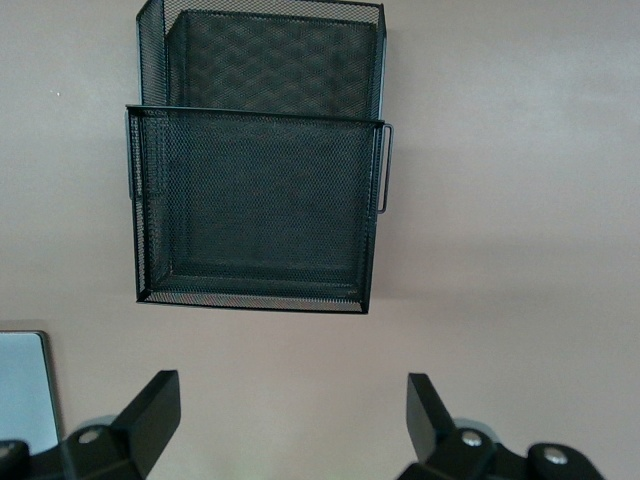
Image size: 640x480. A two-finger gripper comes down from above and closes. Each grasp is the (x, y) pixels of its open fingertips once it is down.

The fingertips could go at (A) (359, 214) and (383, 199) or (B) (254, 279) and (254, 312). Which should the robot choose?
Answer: B

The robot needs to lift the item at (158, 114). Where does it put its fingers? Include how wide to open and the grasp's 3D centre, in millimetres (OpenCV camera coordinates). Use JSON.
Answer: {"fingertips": [[256, 130], [257, 103]], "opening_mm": 27, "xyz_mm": [-68, -128, 399]}

